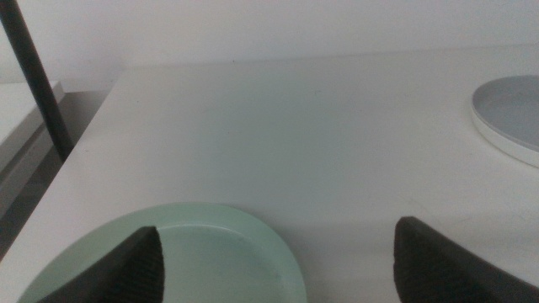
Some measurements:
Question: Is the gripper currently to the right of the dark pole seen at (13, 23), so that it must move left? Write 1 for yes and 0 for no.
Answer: 1

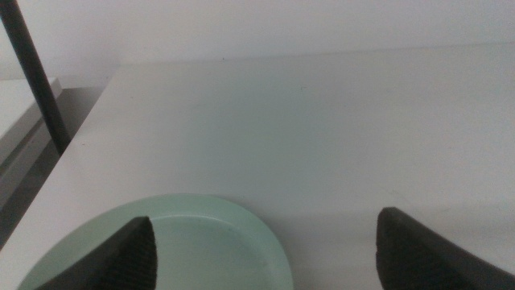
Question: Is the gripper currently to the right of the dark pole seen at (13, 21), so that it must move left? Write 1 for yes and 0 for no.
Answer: 1

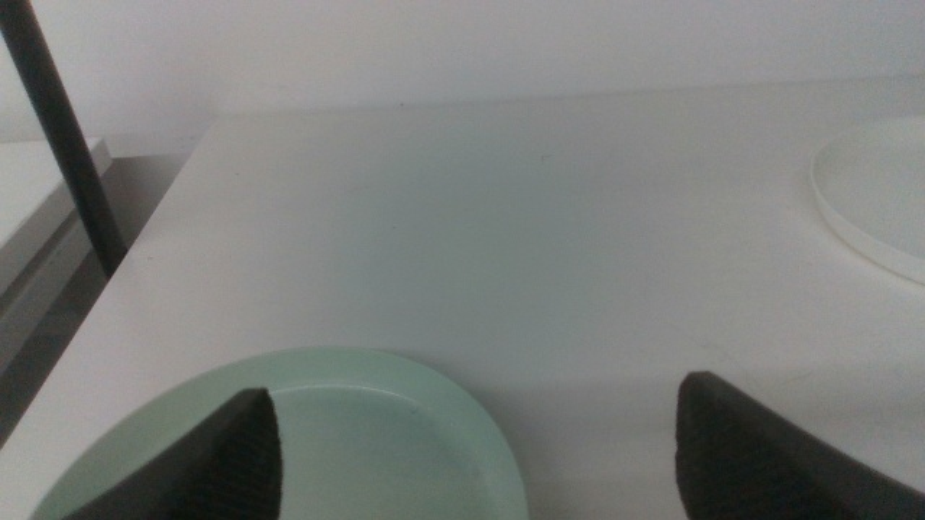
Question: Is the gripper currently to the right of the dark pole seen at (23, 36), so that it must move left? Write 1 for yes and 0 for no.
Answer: 1

